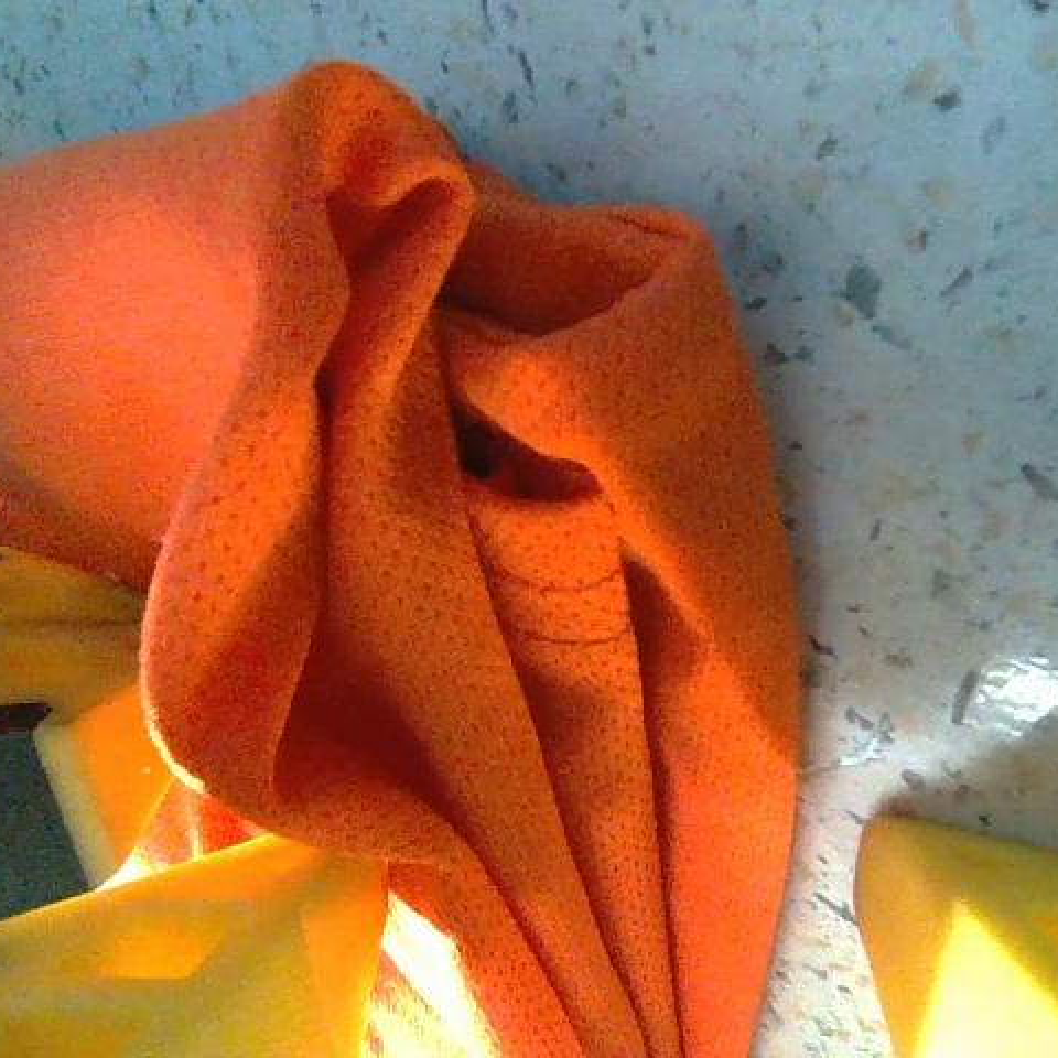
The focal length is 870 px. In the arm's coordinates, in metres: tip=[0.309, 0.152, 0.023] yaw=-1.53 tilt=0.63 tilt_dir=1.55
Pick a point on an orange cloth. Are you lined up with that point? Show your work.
Orange cloth: pixel (415, 428)
Where the gripper would land if lowered vertically: (624, 858)
Offset right in the image ≈ -0.014 m
Offset up in the image ≈ 0.049 m
Image right, in the arm's axes = (cos(yaw), sin(yaw)) = (cos(-1.53), sin(-1.53)) = (0.041, -0.999)
Image up, in the arm's axes = (-sin(yaw), cos(yaw)) = (0.999, 0.041)
Move = offset right × image right + offset up × image up = -0.014 × (0.041, -0.999) + 0.049 × (0.999, 0.041) = (0.048, 0.016) m
Goal = tip + move = (0.309, 0.152) + (0.048, 0.016) = (0.357, 0.168) m
Length of the move = √(0.048² + 0.016²) = 0.051 m
Lined up (within 0.02 m)? 0.051 ≥ 0.02, so no
